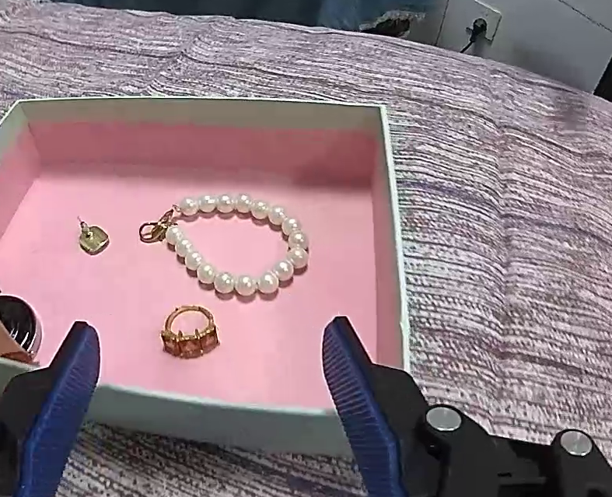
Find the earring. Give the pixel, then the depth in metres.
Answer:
[94, 239], 0.220 metres

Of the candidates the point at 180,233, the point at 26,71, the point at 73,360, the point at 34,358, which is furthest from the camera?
the point at 26,71

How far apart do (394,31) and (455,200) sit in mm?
1066

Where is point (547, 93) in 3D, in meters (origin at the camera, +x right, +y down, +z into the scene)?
(0.200, -0.116, 0.335)

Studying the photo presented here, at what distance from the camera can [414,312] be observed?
8.10 inches

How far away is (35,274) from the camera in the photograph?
0.207 meters

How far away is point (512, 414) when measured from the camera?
178mm

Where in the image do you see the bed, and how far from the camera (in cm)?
(564, 225), 24.0 cm

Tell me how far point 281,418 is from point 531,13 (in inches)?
49.05

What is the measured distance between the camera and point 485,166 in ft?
0.870

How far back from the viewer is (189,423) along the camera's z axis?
5.77 inches

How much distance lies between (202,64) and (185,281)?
0.190 meters

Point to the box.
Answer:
(199, 412)

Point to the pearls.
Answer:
[246, 245]

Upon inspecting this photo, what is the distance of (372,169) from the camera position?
24.1 cm

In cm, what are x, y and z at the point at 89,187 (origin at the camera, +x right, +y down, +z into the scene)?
(-12.0, -3.3, 24.4)

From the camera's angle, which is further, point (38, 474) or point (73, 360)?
point (73, 360)

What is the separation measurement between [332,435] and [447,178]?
162mm

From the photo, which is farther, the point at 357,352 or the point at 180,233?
the point at 180,233

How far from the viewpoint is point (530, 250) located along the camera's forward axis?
22.8 centimetres

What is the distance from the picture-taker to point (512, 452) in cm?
7.9

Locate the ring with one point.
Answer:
(189, 332)
